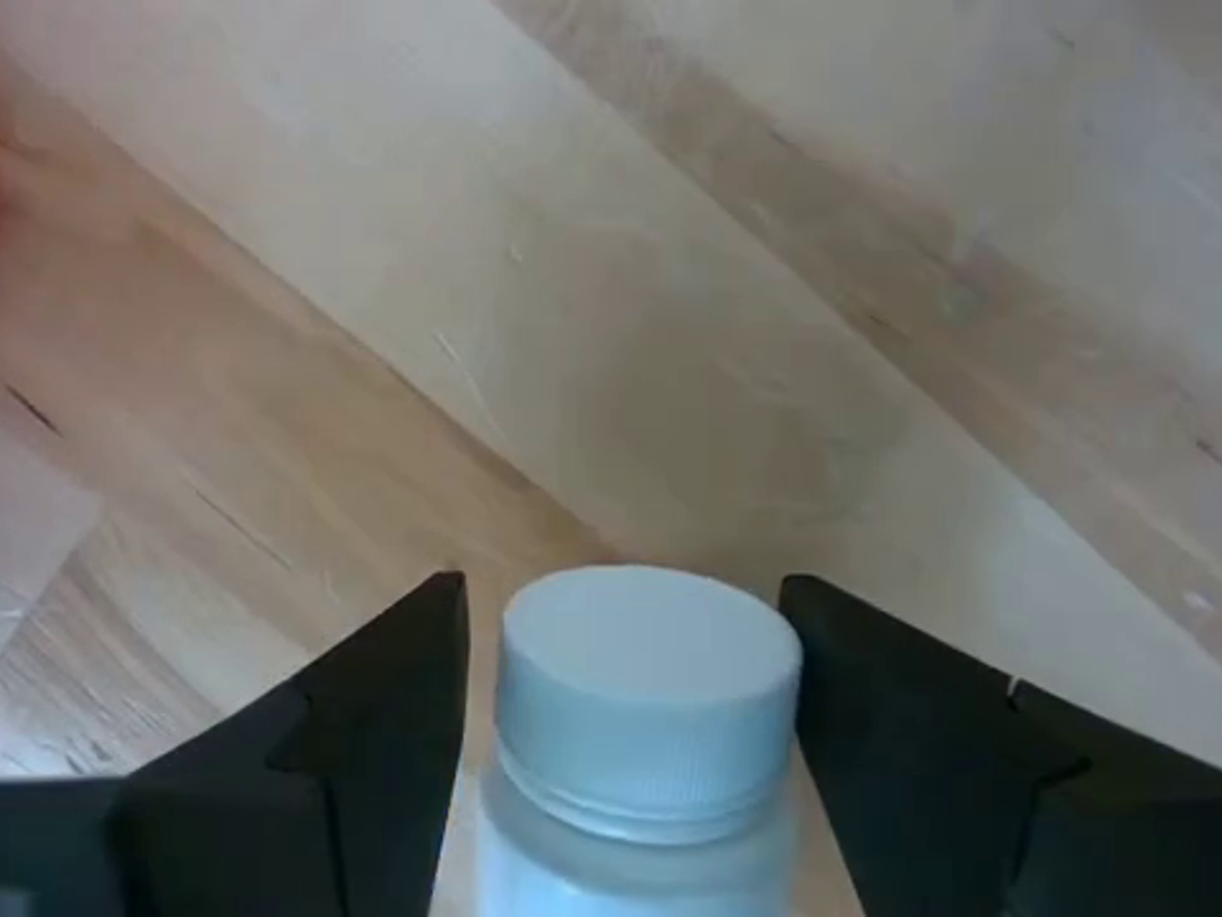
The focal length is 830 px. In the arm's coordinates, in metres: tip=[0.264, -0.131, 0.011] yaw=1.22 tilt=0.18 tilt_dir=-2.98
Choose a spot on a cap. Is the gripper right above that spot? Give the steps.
Cap: pixel (650, 648)
Spot straight below the gripper: (628, 610)
Gap right in the image ≈ 0.002 m
Gap up in the image ≈ 0.003 m
Image right, in the arm's axes = (cos(yaw), sin(yaw)) = (cos(1.22), sin(1.22)) = (0.344, 0.939)
Image up, in the arm's axes = (-sin(yaw), cos(yaw)) = (-0.939, 0.344)
Move = gap right · image right + gap up · image up = 0.002 · (0.344, 0.939) + 0.003 · (-0.939, 0.344) = (-0.002, 0.003) m
Goal = tip + move = (0.264, -0.131) + (-0.002, 0.003) = (0.262, -0.128) m
Distance to move = √((-0.002)² + 0.003²) = 0.004 m
Lined up (within 0.02 m)? 0.004 < 0.02, so yes
